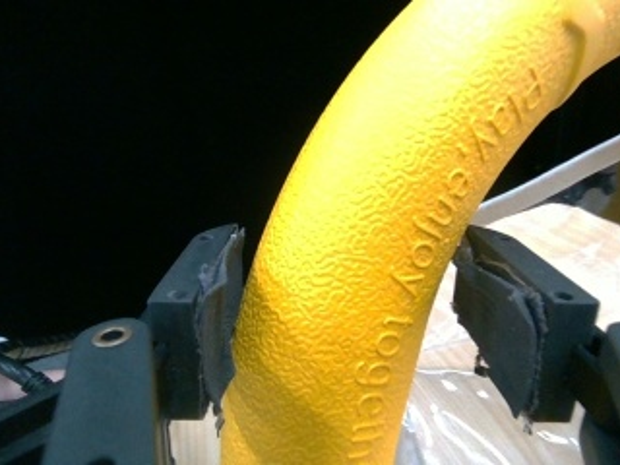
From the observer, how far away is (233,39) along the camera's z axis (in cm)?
94.2

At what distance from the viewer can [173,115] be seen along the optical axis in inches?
38.22

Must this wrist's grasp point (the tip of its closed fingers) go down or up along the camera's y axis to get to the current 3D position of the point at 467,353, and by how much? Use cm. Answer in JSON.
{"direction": "down", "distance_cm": 9.0}

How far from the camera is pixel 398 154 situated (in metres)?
0.091

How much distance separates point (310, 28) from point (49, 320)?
1.021 m

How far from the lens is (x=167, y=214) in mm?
1074

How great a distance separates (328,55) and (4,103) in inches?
27.96

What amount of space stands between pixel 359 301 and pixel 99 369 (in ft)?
0.157

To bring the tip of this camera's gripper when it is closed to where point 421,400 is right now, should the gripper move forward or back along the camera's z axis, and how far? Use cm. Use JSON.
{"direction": "forward", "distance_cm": 19.5}

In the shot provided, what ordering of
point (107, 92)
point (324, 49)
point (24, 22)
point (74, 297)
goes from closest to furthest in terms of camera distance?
1. point (24, 22)
2. point (107, 92)
3. point (324, 49)
4. point (74, 297)

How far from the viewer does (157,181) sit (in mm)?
1029

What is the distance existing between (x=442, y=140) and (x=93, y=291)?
121.8cm

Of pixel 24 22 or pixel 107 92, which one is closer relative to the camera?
pixel 24 22

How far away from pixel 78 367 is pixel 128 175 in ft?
3.393

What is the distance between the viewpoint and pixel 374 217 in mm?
92

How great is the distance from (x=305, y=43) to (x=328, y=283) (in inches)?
40.07

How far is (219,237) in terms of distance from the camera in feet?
0.319

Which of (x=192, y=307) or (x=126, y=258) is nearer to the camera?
(x=192, y=307)

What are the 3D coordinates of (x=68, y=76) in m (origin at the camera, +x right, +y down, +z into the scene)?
(-0.500, -0.323, 0.869)

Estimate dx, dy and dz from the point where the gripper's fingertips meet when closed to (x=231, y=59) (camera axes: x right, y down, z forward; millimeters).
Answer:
(-188, -404, 846)

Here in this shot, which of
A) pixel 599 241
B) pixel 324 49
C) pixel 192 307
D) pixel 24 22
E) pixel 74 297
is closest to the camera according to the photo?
pixel 192 307

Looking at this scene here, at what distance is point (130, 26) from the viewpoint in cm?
86.4

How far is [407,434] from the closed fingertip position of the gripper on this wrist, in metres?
0.224

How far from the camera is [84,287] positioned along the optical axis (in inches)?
43.78

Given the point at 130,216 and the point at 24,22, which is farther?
the point at 130,216

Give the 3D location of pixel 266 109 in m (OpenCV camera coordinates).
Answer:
(-0.106, -0.302, 1.032)

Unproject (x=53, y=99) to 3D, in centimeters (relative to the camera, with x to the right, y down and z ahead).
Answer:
(-53.9, -27.9, 88.1)
